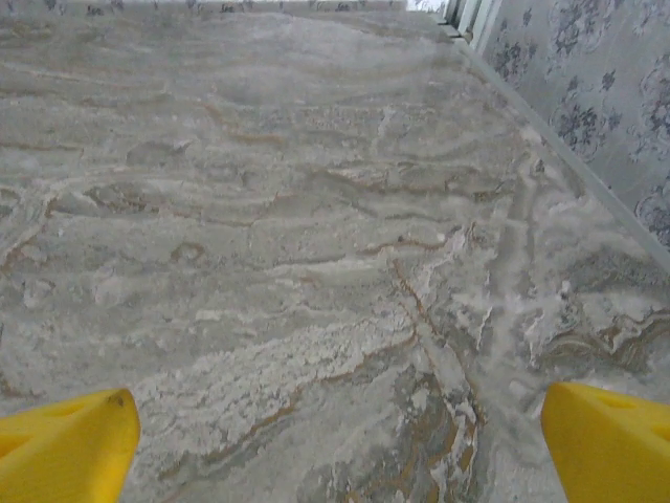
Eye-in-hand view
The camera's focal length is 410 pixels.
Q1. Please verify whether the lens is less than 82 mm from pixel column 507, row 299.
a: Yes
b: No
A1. b

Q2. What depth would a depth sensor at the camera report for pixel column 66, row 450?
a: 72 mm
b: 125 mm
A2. a

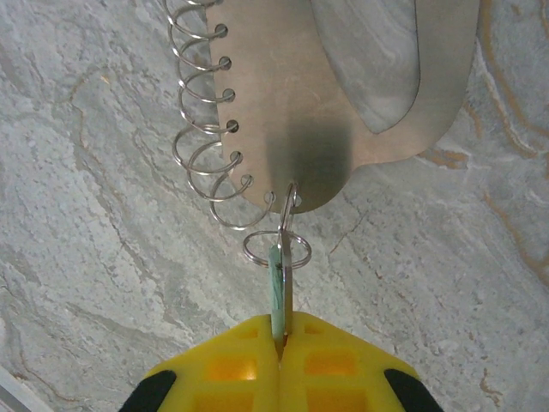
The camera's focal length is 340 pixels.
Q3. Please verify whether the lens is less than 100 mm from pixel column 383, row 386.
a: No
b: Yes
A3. b

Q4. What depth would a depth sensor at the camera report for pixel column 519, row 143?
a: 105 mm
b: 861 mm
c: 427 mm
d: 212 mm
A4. a

